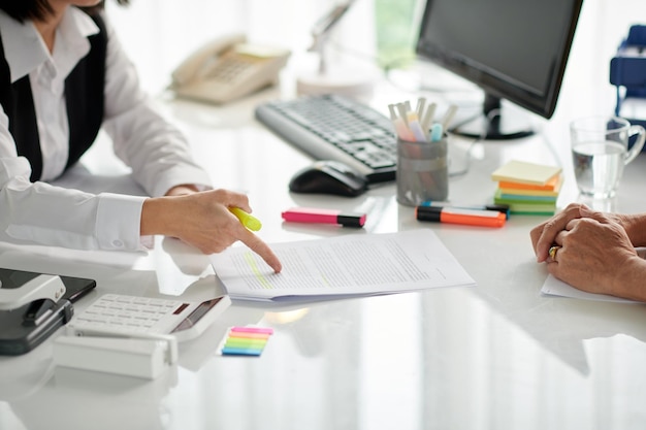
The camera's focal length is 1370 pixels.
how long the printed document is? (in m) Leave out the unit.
0.29
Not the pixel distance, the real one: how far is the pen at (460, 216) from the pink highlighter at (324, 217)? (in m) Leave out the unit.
0.18
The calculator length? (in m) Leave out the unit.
0.18
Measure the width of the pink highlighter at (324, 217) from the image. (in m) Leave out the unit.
0.02
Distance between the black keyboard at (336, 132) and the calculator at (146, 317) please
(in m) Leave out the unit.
0.69
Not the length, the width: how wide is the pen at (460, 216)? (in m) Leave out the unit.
0.02
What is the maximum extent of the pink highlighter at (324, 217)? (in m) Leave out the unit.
0.11
